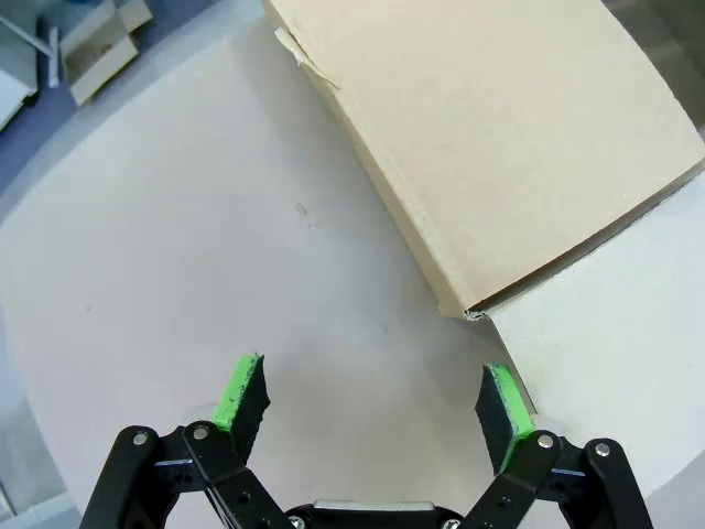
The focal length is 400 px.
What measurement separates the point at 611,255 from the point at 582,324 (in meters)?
0.028

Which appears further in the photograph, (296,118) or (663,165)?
(296,118)

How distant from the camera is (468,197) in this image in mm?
132

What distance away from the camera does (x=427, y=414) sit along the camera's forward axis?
0.228 meters

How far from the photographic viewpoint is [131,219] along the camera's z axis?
268mm

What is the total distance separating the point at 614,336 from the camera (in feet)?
0.404

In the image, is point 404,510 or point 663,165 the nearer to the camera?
point 404,510

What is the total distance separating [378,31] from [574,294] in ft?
0.411

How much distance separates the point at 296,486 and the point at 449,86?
242 millimetres

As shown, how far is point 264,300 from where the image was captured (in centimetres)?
24.7

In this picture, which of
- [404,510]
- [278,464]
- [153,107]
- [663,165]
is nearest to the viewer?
[404,510]

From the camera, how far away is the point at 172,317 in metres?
0.256

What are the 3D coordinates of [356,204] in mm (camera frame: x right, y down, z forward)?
(2, -40, 245)

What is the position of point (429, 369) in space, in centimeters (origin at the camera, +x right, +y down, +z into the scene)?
(4.5, 5.9, 23.0)

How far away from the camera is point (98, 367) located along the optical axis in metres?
0.261

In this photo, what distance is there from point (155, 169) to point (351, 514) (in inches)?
10.87

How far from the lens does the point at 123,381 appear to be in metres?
0.257

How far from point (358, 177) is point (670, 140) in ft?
0.584

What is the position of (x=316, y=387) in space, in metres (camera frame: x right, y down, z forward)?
(-0.023, 0.072, 0.238)

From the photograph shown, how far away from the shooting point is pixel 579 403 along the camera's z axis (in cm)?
12.3

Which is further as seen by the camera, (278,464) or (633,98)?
(278,464)

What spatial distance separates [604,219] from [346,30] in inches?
4.87

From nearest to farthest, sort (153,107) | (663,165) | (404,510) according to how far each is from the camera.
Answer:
(404,510) → (663,165) → (153,107)
